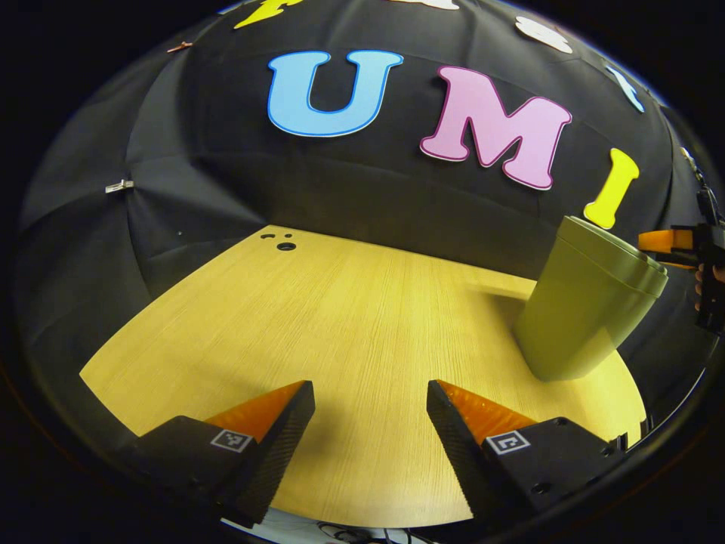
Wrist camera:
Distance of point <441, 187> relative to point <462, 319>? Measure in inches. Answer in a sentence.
The 3D distance between point <462, 319> and point <441, 187> comes to 14.7 in.
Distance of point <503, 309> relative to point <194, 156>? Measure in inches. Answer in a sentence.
The 3D distance between point <194, 156> and point <503, 309> comes to 40.5 in.
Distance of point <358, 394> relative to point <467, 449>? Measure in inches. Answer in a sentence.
The 3D distance between point <467, 449> and point <358, 394> comes to 10.3 in.
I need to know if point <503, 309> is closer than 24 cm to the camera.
no
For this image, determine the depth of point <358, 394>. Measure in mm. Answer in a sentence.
In camera coordinates, point <358, 394> has a depth of 301 mm.
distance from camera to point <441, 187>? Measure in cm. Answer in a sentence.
From where the picture was taken, point <441, 187> is about 55.9 cm away.
